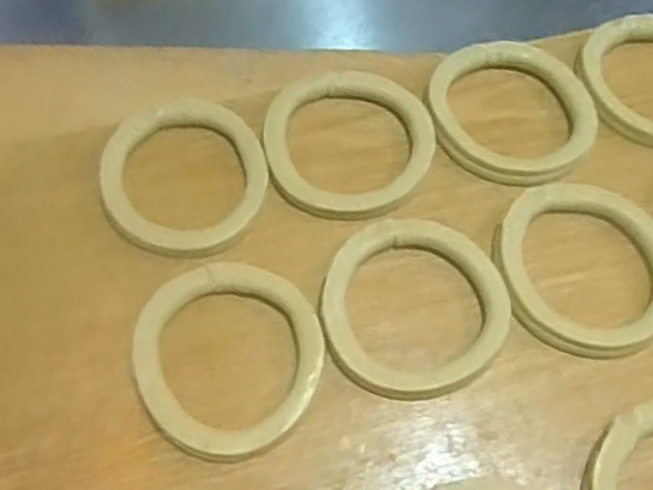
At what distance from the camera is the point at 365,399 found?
0.537m

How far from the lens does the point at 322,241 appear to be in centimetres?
60.6

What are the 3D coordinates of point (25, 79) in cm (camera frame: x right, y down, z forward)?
(-27.8, -15.3, 68.9)

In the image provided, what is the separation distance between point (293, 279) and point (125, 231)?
0.141 meters

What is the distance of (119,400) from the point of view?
529mm

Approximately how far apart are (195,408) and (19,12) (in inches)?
32.15

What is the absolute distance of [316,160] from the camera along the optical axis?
63.0 centimetres

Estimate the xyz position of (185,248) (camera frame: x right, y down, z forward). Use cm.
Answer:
(-11.4, 0.2, 60.1)

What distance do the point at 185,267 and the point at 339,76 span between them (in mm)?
224

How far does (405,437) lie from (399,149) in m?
0.244

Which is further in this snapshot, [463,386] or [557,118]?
[557,118]

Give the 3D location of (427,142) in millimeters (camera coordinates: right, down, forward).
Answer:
(87, -88, 641)

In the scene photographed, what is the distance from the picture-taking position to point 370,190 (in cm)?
62.2

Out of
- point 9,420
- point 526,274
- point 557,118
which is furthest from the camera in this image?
point 557,118

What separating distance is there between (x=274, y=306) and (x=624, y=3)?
19.60 inches

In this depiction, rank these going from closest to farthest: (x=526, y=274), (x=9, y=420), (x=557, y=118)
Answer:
(x=9, y=420) < (x=526, y=274) < (x=557, y=118)

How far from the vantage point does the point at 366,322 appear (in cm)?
56.3

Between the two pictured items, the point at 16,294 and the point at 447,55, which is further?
the point at 447,55

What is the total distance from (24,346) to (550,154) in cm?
45.4

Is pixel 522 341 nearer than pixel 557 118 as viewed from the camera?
Yes

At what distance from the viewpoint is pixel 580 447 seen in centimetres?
53.7

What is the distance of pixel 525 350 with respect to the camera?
0.563m

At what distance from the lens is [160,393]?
0.531 metres
